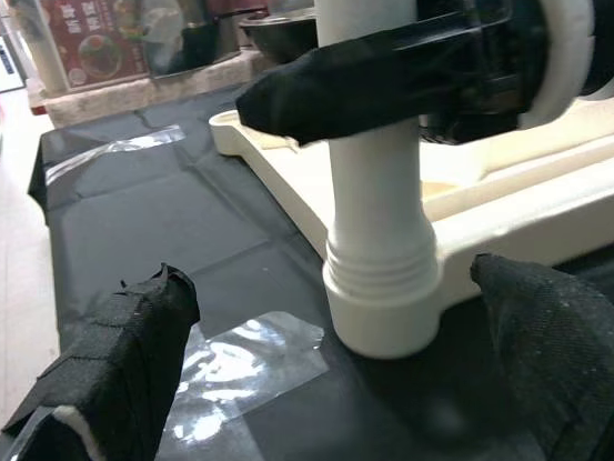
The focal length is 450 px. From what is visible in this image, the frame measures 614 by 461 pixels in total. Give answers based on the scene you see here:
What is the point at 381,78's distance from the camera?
0.125 meters

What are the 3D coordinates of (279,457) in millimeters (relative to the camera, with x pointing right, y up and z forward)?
(-11, -87, 171)

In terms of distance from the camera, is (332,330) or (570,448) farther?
(332,330)

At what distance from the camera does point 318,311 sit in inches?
9.54

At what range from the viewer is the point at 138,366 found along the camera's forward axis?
2.82 inches

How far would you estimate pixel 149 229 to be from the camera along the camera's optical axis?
0.357m

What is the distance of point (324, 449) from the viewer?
0.562 feet

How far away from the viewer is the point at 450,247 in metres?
0.188

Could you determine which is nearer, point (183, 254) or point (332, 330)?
point (332, 330)

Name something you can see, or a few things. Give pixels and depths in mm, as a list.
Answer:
- ribbed collar (382, 267): 180 mm

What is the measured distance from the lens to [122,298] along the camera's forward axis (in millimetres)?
80

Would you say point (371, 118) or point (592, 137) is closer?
point (371, 118)

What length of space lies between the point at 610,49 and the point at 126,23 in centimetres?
104.4

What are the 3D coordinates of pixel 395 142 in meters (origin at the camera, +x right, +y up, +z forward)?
(0.031, 0.030, 0.157)

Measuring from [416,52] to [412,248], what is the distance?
80 mm

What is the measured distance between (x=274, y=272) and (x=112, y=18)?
3.029 ft

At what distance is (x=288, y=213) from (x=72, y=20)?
868 mm

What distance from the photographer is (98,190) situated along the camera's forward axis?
0.443 metres
